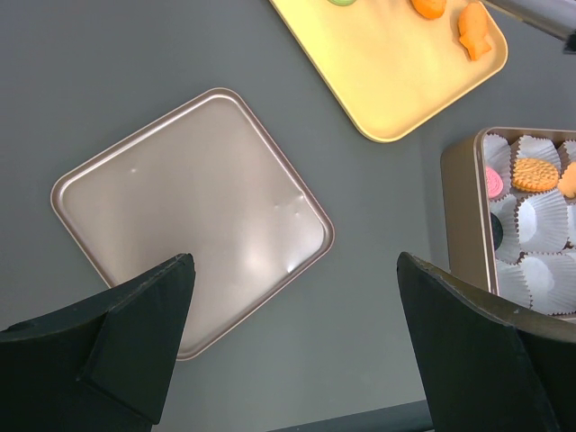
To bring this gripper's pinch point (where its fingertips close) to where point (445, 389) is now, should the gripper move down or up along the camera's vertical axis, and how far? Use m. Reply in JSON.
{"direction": "down", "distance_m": 0.031}

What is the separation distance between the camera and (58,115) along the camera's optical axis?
0.993 feet

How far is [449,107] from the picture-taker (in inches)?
15.32

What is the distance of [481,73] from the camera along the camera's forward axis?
401 millimetres

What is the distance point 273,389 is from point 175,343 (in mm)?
217

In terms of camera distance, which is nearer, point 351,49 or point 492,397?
point 492,397

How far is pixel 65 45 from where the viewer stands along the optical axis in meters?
0.31

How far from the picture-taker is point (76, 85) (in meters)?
0.31

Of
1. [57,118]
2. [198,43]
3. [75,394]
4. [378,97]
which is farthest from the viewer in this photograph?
[378,97]

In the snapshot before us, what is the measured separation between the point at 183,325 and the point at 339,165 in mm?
253

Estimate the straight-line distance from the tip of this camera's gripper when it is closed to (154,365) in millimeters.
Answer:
66

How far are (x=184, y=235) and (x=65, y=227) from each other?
0.10 metres

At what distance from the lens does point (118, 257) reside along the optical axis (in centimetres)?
29.9

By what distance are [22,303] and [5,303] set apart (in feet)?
0.04

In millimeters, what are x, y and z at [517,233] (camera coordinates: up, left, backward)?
(-17, -225, -348)

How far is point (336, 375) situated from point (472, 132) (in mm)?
298

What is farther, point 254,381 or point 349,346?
point 349,346

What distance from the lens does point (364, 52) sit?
373 mm

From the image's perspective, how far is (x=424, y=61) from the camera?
38.7cm

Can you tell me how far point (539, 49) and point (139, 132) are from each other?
47.3 cm

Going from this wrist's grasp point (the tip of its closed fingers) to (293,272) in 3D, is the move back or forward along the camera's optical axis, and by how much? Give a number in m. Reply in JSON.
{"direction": "forward", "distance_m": 0.180}

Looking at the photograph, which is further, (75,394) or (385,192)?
(385,192)

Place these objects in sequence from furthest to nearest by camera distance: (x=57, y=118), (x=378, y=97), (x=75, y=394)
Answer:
(x=378, y=97) > (x=57, y=118) > (x=75, y=394)

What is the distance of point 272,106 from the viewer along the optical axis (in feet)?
1.13

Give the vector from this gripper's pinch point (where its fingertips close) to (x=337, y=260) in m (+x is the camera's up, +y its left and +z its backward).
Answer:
(-0.023, -0.042, -0.191)

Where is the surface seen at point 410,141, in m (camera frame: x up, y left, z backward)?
(0.080, -0.126, -0.374)

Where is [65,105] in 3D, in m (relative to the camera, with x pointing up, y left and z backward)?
(0.097, 0.199, -0.305)
